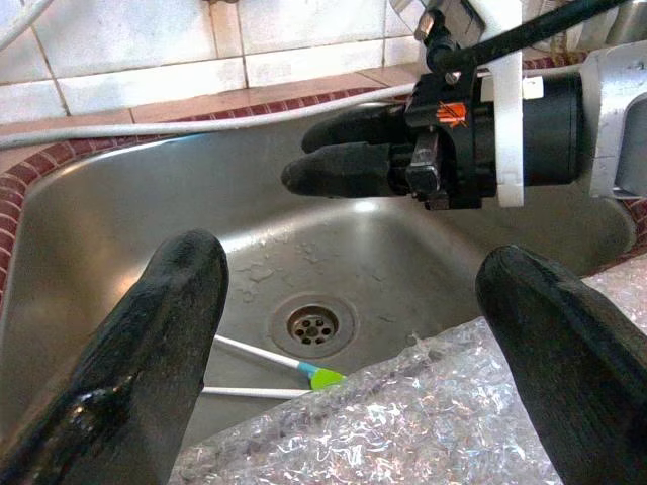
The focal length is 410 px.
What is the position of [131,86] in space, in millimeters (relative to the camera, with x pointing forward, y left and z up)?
(418, 199, 159)

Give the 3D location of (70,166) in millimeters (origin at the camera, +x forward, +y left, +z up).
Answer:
(342, 215, 63)

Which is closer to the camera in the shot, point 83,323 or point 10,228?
point 10,228

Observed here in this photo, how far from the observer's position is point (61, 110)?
0.400 m

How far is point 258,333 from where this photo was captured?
39.2 cm

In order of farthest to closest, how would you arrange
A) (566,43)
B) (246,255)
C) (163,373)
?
1. (566,43)
2. (246,255)
3. (163,373)

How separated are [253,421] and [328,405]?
0.082 feet

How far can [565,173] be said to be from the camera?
159 millimetres

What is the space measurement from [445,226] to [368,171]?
31.0 centimetres

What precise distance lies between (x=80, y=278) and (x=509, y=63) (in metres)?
0.349

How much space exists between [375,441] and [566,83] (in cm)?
14.5

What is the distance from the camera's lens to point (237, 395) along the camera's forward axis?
0.339 metres

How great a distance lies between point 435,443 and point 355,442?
0.080 feet

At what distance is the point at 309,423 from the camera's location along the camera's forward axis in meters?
0.128

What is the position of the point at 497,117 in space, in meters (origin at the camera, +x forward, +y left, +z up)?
(0.154, -0.065, 0.047)

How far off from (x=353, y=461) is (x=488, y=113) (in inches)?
5.21

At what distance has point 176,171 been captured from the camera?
15.65 inches

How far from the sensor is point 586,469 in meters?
0.067

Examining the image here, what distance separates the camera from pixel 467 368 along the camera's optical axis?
0.460 feet

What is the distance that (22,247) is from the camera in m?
0.259

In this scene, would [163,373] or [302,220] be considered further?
[302,220]

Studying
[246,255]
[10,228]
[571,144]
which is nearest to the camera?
[571,144]

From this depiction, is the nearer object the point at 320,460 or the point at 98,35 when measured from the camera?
the point at 320,460
